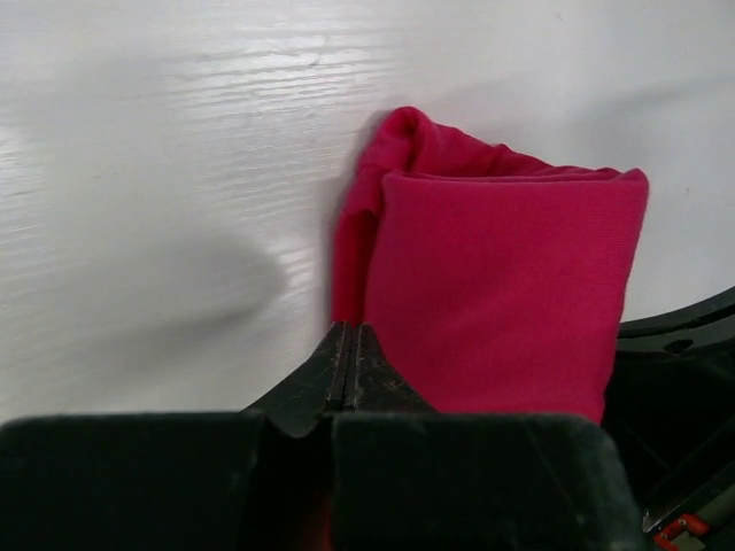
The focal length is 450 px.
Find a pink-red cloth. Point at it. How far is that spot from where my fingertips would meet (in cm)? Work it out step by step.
Where the fingertips would meet: pixel (353, 330), depth ~ 14.9 cm
Pink-red cloth: pixel (484, 255), depth ~ 13.7 cm
Ahead = object depth - fingertip depth = 13.7 - 14.9 = -1.2 cm
Right of the fingertips ~ 4.0 cm
Down from the fingertips ~ -2.4 cm
Straight-line distance = sqrt(ahead**2 + right**2 + down**2) = sqrt((-1.2)**2 + 4.0**2 + (-2.4)**2) = 4.8 cm
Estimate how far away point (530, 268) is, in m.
0.135
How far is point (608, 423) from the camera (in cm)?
17.1
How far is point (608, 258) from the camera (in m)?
0.134
